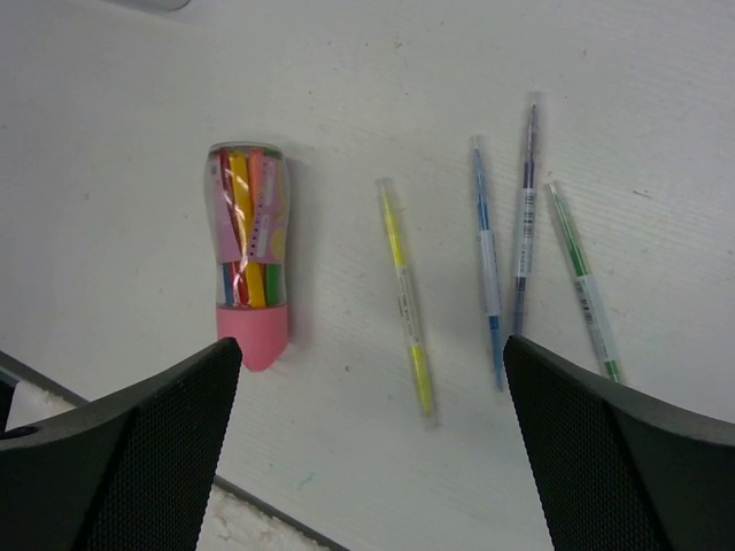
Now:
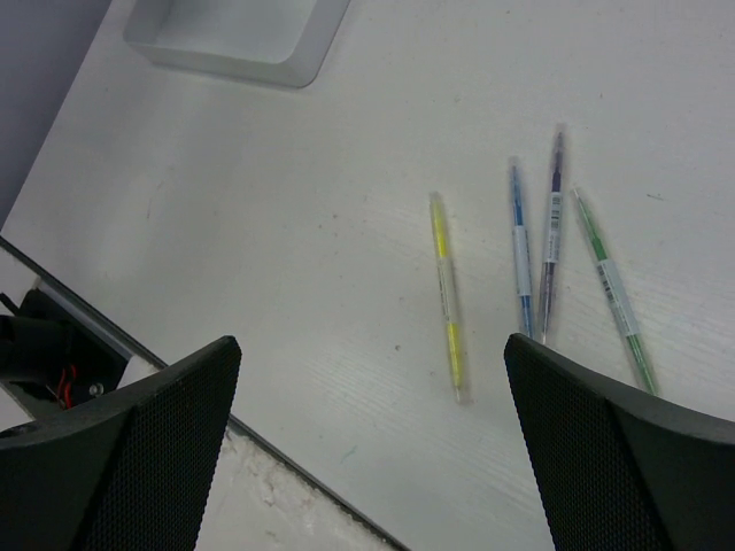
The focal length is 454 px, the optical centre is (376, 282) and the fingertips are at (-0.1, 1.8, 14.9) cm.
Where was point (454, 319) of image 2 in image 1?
[420, 340]
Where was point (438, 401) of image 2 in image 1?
[400, 426]
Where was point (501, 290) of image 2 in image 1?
[465, 306]
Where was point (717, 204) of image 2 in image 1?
[709, 207]
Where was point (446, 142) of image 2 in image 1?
[388, 109]
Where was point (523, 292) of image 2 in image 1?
[492, 311]
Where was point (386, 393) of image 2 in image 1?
[339, 418]
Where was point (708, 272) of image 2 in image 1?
[692, 289]
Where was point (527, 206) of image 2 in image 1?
[493, 202]
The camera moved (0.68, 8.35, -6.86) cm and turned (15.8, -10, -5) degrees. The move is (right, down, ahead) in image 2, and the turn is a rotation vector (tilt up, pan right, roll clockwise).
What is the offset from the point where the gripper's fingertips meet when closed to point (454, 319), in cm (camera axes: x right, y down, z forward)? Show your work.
In image 1: (420, 340)
Lens distortion: small
Corrected for the turn = (420, 340) rotated by (-15.8, 10, 5) degrees = (498, 488)
Parallax in y = 488 - 319 = 169 px
Pixels from centre = 488 - 282 = 206 px
Depth = (focal length × move down - pixels from centre × move ahead) / parallax = (454 × 8.35 - 206 × (-6.86)) / 169 = (3790.9 - (-1413.16)) / 169 = 5204.06 / 169 = 30.8 cm
Right of the camera = (x - centre x) × depth / focal length = (454 - 376) × 30.8 / 454 = 5.3 cm
Down from the camera = (y - centre y) × depth / focal length = (319 - 282) × 30.8 / 454 = 2.5 cm
Offset = (right, down, depth) - fingertips = (5.3, 2.5, 30.8) - (-0.1, 1.8, 14.9) = (5.4, 0.7, 15.9) cm
Between the fingers? no
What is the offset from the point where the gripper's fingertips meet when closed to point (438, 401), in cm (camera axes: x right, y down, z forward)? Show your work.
In image 1: (400, 426)
Lens distortion: small
Corrected for the turn = (400, 426) rotated by (-15.8, 10, 5) degrees = (470, 593)
Parallax in y = 593 - 401 = 192 px
Pixels from centre = 593 - 282 = 311 px
Depth = (focal length × move down - pixels from centre × move ahead) / parallax = (454 × 8.35 - 311 × (-6.86)) / 192 = (3790.9 - (-2133.46)) / 192 = 5924.36 / 192 = 30.9 cm
Right of the camera = (x - centre x) × depth / focal length = (438 - 376) × 30.9 / 454 = 4.2 cm
Down from the camera = (y - centre y) × depth / focal length = (401 - 282) × 30.9 / 454 = 8.1 cm
Offset = (right, down, depth) - fingertips = (4.2, 8.1, 30.9) - (-0.1, 1.8, 14.9) = (4.3, 6.3, 16.0) cm
Between the fingers? no
